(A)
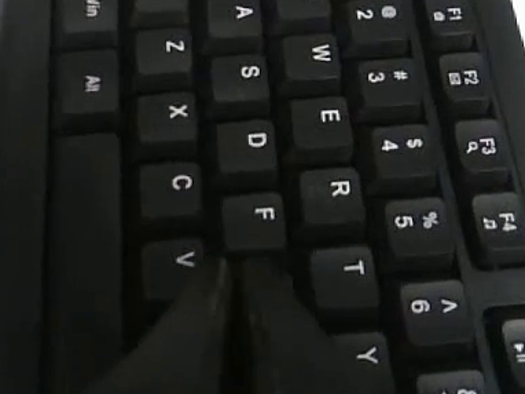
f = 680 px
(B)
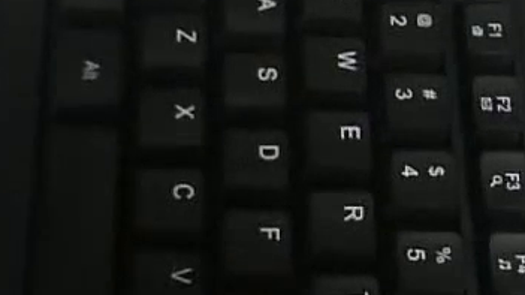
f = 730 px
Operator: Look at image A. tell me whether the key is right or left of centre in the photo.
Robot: left
